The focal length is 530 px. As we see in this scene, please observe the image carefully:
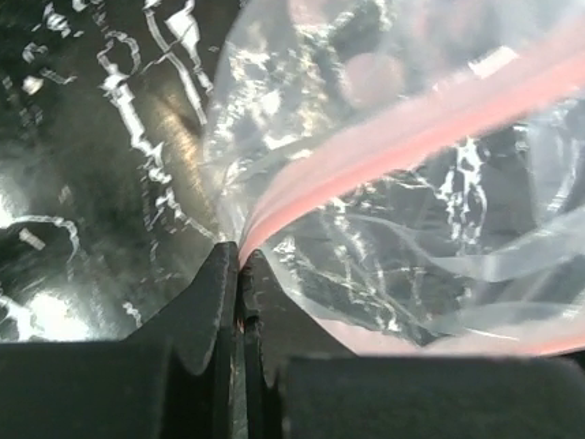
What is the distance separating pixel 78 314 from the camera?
0.748ft

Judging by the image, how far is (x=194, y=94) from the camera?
26.0 cm

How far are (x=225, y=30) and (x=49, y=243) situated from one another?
139 mm

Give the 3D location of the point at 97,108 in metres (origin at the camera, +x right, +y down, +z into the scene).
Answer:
(-0.088, -0.050, 0.230)

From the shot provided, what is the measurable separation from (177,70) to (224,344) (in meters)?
0.199

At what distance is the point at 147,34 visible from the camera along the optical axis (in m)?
0.244

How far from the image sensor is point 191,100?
259 millimetres

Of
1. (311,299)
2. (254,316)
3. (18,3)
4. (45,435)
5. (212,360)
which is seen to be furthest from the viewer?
(311,299)

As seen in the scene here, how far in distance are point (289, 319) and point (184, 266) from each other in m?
0.175

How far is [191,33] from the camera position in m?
0.258

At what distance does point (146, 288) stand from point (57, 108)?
91 millimetres

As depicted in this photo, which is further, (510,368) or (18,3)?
(18,3)

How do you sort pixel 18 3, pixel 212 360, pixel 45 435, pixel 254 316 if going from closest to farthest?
1. pixel 45 435
2. pixel 212 360
3. pixel 254 316
4. pixel 18 3

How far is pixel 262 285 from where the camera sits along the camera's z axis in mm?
111

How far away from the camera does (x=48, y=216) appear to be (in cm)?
21.9

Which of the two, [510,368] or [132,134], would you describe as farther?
[132,134]

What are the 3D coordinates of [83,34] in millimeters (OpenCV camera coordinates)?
(-93, -82, 225)

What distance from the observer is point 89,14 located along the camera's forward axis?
0.226 meters

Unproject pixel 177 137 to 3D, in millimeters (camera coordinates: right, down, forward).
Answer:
(-56, -40, 256)

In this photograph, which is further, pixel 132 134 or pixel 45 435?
pixel 132 134

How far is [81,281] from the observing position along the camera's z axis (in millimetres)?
228

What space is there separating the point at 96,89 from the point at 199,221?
8.0 cm

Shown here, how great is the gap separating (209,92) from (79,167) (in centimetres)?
7.7
